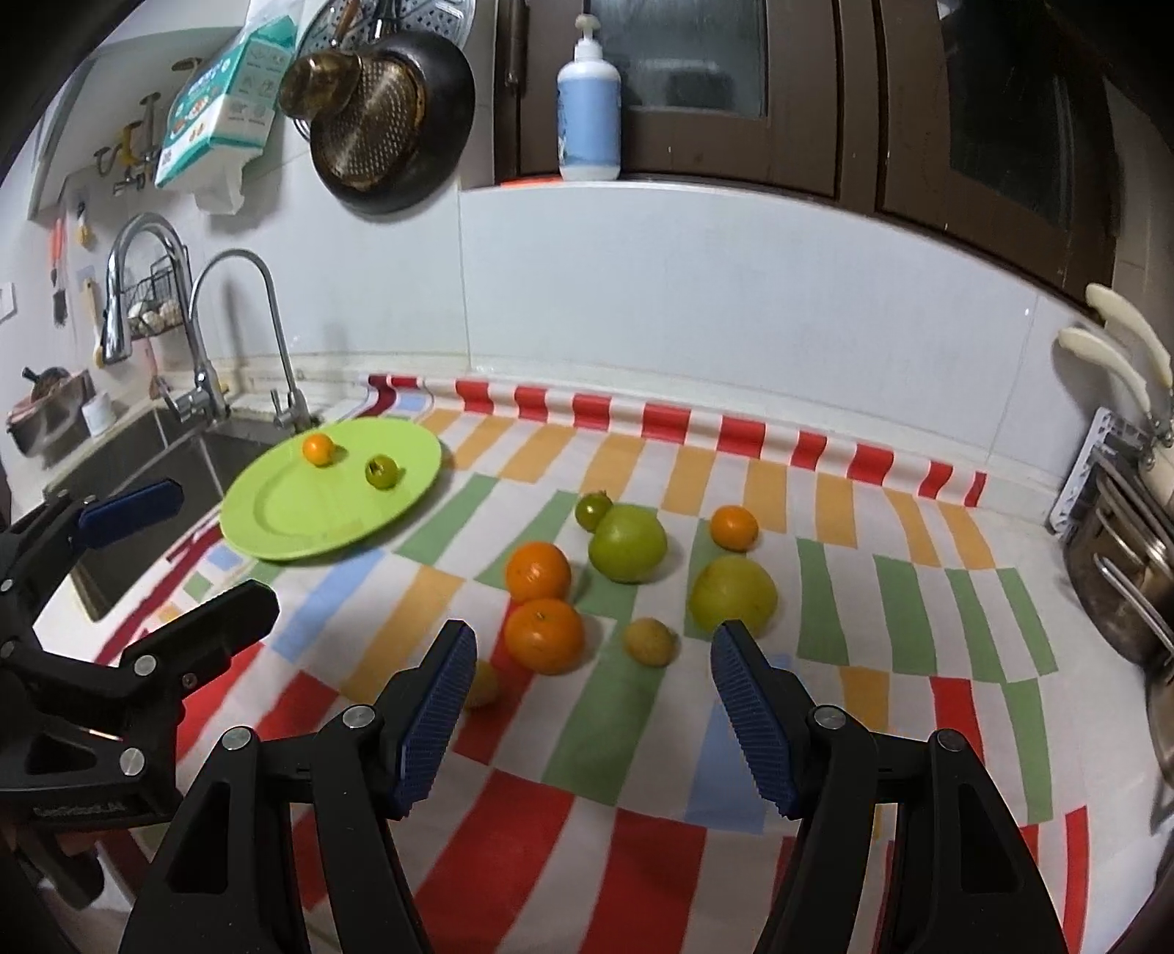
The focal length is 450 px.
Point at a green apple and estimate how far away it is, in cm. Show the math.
Pixel: (628, 544)
Opposite edges: (606, 577), (652, 512)
Size in the image = √((652 - 606)² + (577 - 512)²) = 80 px
True size ≈ 4.9 cm
Depth = focal length · true size / size in the image = 450 · 4.9 / 80 = 27.6 cm
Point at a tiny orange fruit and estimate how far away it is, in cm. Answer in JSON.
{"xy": [318, 448], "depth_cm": 37.6}
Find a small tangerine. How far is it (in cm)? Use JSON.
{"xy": [734, 527], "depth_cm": 30.5}
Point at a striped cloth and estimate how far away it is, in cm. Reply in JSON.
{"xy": [602, 764], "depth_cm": 19.1}
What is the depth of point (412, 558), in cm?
30.2
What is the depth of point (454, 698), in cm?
9.6
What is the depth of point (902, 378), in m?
0.345
